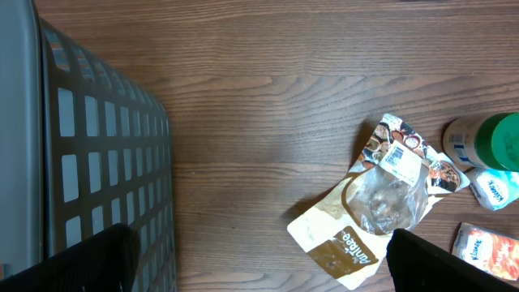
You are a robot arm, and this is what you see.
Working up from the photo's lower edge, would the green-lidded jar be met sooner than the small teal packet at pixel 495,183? No
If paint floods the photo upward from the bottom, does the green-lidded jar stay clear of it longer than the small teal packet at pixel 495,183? Yes
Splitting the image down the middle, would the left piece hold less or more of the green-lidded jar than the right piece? Less
